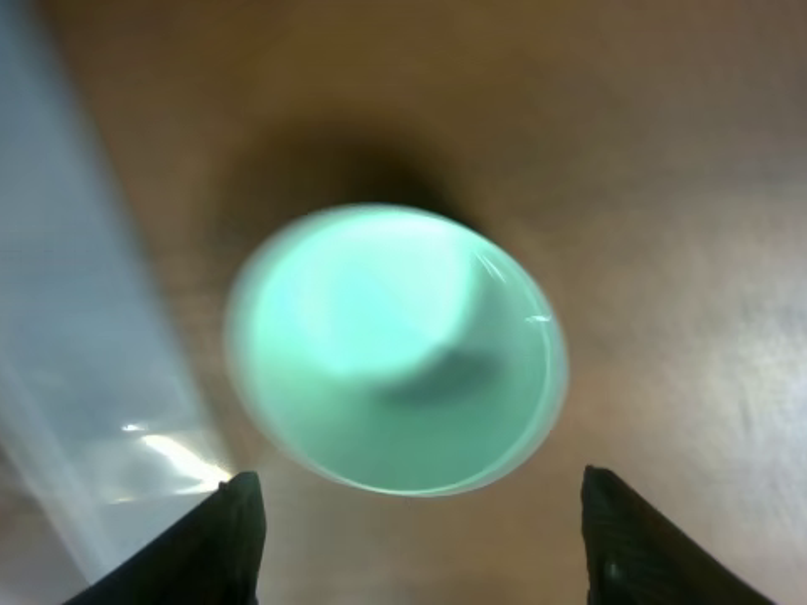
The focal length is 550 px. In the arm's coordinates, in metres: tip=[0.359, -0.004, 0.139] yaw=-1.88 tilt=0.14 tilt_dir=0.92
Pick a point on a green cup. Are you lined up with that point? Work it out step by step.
Green cup: pixel (399, 363)
Going straight down, the gripper lands at: (457, 257)
Gap right in the image ~ -0.025 m
Gap up in the image ~ -0.054 m
Image right, in the arm's axes = (cos(yaw), sin(yaw)) = (cos(-1.88), sin(-1.88)) = (-0.304, -0.953)
Image up, in the arm's axes = (-sin(yaw), cos(yaw)) = (0.953, -0.304)
Move = gap right * image right + gap up * image up = -0.025 * (-0.304, -0.953) + (-0.054) * (0.953, -0.304) = (-0.044, 0.040) m
Target = tip + move = (0.359, -0.004) + (-0.044, 0.040) = (0.315, 0.036) m
Distance to move = sqrt((-0.044)**2 + 0.040**2) = 0.059 m
Lined up (within 0.02 m)? 0.059 >= 0.02, so no
